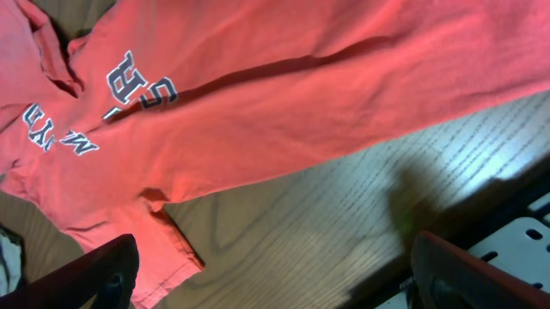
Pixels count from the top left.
Q1. How should I move — left/right, up/down — so the gripper aims at the T-shirt at [210, 93], in millimetres?
A1. 59 millimeters to the left, 13 millimeters up

